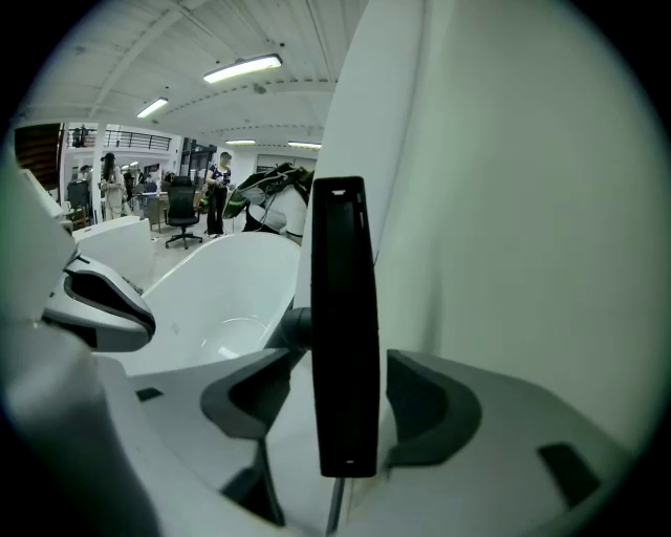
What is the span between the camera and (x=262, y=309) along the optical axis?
2.940 ft

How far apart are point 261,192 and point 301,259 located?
0.823m

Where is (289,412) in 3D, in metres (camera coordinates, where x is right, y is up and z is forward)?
(-0.154, -0.464, 0.397)

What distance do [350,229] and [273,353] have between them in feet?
0.316

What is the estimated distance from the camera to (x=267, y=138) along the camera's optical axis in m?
3.504

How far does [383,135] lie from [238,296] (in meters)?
1.081

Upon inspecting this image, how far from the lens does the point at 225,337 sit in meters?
0.766

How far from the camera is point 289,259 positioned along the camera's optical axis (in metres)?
0.951

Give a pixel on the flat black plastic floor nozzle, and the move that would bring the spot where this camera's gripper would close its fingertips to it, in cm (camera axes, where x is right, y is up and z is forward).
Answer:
(344, 326), offset (1.2, 1.6, -0.8)

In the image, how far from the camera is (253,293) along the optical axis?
3.028 ft

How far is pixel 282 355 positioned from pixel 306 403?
549mm

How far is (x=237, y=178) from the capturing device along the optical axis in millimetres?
4320

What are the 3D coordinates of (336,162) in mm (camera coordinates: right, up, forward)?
(-3, 257, 333)

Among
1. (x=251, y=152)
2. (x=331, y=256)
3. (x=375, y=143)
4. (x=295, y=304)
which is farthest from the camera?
(x=251, y=152)

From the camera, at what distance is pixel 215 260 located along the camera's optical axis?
871 mm

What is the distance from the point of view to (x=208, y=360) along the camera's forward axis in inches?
24.20

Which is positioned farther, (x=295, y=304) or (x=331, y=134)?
(x=295, y=304)

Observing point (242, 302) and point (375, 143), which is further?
point (242, 302)
